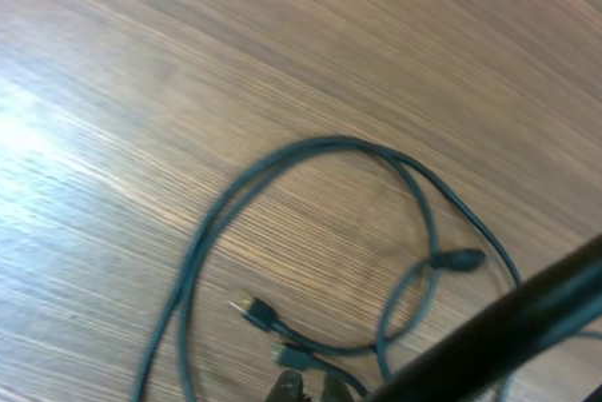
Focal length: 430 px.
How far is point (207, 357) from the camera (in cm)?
27.2
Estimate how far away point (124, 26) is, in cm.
28.7
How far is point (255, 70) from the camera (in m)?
0.31
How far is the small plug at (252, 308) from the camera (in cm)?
28.0
